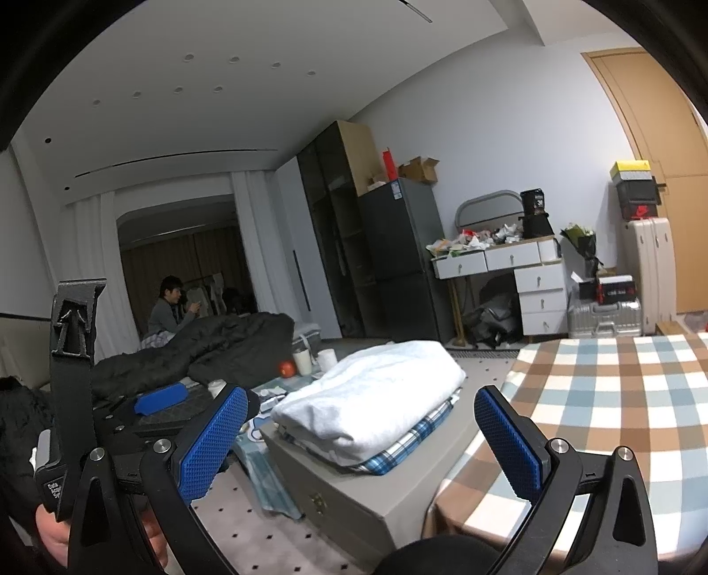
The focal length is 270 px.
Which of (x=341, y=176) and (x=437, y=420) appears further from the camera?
(x=341, y=176)

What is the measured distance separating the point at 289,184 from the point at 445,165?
1.549 metres

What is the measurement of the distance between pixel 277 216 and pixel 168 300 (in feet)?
4.912

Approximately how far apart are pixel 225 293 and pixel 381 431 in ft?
10.361

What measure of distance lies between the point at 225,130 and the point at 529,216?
7.993 feet

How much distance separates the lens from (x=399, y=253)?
195.2 cm

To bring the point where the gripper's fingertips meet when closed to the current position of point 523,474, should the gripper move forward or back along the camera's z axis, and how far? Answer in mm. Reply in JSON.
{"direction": "back", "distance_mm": 63}

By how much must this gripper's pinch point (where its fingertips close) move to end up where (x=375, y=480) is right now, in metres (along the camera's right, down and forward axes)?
(0.020, 0.205, 0.186)

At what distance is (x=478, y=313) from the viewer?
1792mm

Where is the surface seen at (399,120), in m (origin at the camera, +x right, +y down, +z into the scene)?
(0.368, -1.672, 2.048)

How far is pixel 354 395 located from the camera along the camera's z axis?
0.350 meters

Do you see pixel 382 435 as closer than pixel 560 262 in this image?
Yes

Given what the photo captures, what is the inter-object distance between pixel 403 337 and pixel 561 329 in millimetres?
1205

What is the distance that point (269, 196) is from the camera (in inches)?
105.30

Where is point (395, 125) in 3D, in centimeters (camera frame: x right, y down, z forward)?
(33.5, -164.2, 209.3)

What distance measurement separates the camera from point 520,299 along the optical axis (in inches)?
57.76

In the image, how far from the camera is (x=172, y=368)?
0.988 metres

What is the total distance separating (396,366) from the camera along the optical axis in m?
0.418

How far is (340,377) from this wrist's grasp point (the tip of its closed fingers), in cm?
31.2

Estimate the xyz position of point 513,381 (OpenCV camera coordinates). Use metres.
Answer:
(0.336, 0.171, 0.509)

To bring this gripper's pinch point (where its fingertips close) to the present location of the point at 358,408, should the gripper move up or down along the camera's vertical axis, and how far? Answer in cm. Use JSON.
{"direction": "down", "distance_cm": 9.7}

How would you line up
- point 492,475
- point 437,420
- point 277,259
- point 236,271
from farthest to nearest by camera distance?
point 236,271
point 277,259
point 437,420
point 492,475

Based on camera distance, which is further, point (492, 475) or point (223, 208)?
point (223, 208)

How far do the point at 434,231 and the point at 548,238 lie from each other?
0.930 metres

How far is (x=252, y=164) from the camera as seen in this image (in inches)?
97.73

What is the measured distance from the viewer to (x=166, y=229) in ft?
8.757

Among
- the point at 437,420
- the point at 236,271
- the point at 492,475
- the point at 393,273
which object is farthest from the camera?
the point at 236,271
